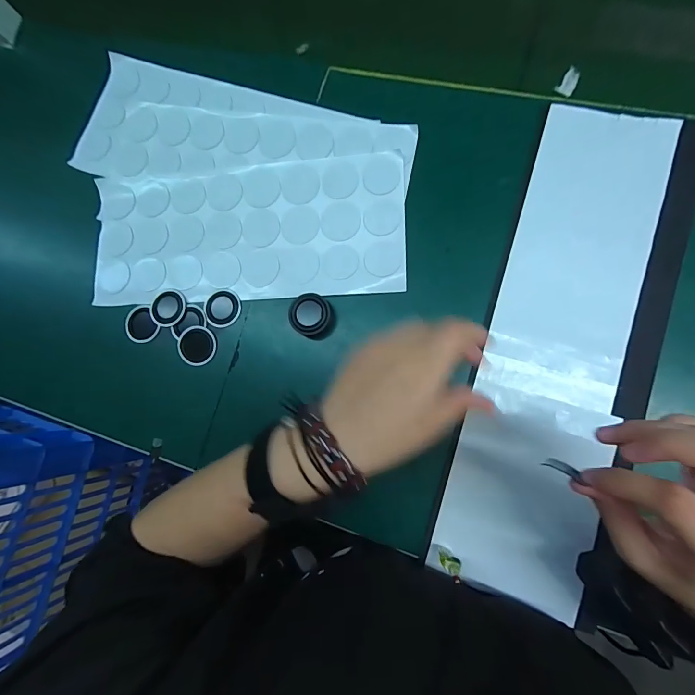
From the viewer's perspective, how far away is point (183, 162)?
387mm

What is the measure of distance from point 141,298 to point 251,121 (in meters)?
0.22

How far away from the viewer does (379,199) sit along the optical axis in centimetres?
34.8

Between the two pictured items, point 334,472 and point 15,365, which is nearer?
point 334,472

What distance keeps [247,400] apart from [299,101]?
314mm

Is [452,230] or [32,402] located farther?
[32,402]

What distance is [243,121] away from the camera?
38.2cm

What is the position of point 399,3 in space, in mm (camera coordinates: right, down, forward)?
(58, -382, 397)

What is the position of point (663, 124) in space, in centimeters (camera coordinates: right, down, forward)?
(28.0, -19.8, 31.4)

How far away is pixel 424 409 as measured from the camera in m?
0.21

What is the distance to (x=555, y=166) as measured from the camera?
327 mm

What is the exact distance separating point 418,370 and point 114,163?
409 mm

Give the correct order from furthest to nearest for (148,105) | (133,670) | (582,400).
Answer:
(148,105) > (582,400) > (133,670)

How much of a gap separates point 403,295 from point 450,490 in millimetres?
179

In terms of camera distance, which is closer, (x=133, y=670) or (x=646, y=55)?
(x=133, y=670)

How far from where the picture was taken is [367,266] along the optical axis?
0.34 meters

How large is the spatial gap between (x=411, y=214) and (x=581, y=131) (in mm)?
170

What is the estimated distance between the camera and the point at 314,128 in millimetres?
369

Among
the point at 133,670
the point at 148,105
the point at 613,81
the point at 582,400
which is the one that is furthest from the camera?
the point at 148,105

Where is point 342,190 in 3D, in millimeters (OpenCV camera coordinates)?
(-5, -156, 355)

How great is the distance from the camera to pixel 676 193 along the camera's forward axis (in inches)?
12.07

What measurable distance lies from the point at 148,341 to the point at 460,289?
313 mm

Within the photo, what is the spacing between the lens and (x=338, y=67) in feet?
1.24
